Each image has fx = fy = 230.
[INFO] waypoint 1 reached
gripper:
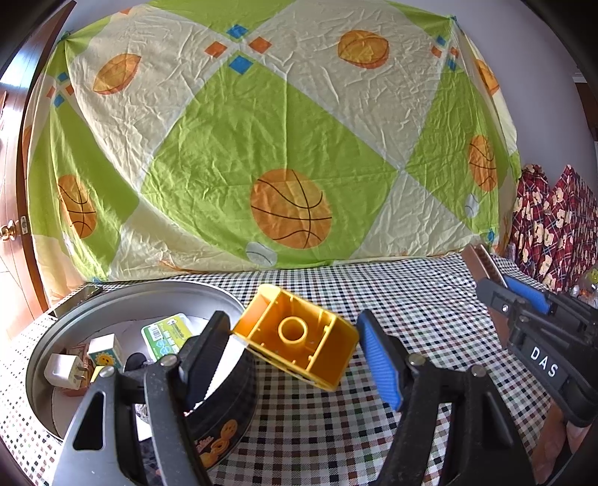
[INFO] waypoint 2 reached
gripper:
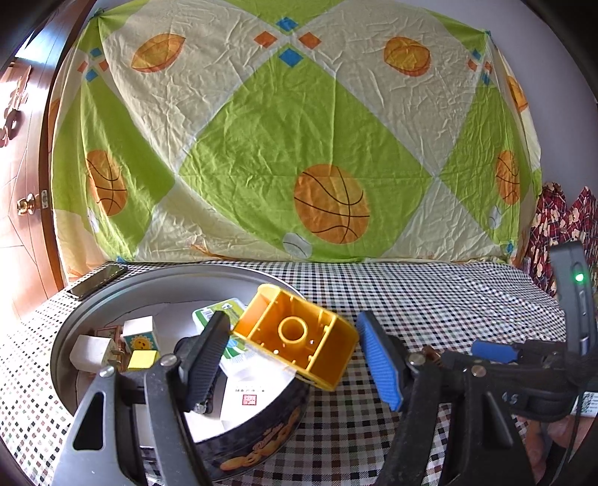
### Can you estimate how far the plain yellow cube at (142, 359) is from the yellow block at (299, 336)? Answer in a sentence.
I'd say 16.7 centimeters.

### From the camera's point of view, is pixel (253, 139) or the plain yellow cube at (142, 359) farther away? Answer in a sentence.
The farther one is pixel (253, 139).

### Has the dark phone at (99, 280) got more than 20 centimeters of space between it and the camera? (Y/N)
Y

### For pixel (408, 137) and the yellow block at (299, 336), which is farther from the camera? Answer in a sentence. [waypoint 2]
Pixel (408, 137) is further away.

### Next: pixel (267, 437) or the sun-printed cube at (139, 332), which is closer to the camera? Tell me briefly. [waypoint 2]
pixel (267, 437)

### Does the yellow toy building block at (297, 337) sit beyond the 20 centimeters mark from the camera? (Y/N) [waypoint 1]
N

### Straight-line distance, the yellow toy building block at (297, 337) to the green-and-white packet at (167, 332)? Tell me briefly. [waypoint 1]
approx 14.8 centimeters

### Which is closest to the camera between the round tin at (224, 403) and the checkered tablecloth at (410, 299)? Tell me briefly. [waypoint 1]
Should be the round tin.

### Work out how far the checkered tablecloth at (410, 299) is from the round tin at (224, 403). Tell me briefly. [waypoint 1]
~32.6 centimeters

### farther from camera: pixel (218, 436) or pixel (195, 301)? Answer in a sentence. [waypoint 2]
The more distant is pixel (195, 301).

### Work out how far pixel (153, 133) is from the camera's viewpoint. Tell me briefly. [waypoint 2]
36.3 centimeters from the camera.

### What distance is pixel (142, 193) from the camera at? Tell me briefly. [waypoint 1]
39.2 centimeters or so.

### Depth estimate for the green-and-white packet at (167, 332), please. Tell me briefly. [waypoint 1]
18.3 centimeters or so.

